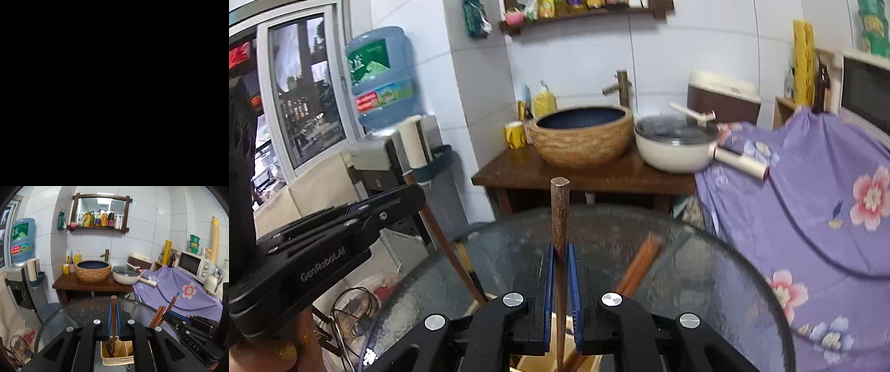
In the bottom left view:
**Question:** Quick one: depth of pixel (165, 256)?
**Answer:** 102.8 cm

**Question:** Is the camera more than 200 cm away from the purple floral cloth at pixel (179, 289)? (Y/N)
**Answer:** N

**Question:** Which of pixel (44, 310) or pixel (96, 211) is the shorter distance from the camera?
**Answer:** pixel (44, 310)

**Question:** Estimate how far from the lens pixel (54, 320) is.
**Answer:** 37.5 cm

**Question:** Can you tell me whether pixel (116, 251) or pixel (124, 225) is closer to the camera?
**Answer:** pixel (124, 225)

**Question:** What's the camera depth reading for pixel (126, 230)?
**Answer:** 94.9 cm

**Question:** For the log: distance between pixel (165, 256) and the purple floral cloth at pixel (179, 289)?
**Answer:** 52.9 cm

